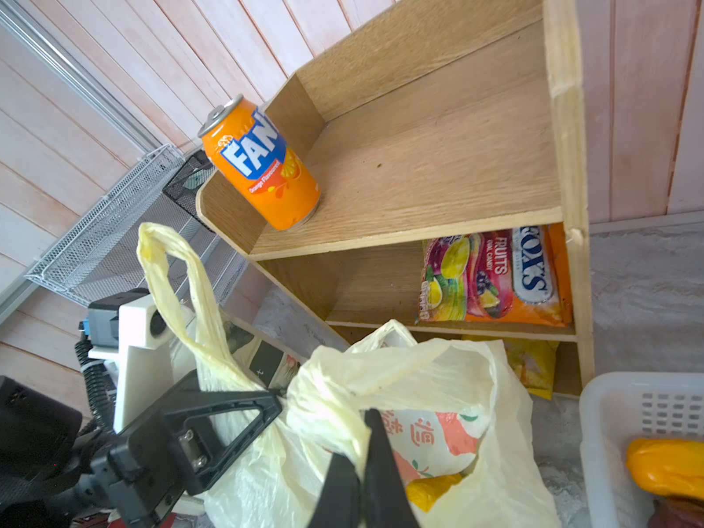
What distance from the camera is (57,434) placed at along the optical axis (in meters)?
0.219

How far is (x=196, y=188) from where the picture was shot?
572 mm

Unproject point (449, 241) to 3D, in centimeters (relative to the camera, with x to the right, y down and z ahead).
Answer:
(11.7, -2.5, 35.4)

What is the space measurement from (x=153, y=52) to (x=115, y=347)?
1.889 ft

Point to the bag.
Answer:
(482, 480)

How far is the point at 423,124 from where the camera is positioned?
0.977 feet

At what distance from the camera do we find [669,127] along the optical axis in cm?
36.8

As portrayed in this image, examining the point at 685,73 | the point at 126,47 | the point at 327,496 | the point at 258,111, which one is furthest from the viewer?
the point at 126,47

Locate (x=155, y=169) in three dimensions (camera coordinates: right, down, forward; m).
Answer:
(-0.439, -0.200, 0.670)

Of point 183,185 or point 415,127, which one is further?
point 183,185

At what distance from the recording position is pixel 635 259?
0.415m

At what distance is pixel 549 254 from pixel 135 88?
2.647ft

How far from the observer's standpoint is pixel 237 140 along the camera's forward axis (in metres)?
0.246

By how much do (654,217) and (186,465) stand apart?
65.9cm

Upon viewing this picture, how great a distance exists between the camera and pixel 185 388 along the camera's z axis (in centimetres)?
23.8

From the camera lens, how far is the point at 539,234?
11.59 inches

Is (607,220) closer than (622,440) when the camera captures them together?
No

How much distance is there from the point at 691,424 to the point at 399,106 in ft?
1.363
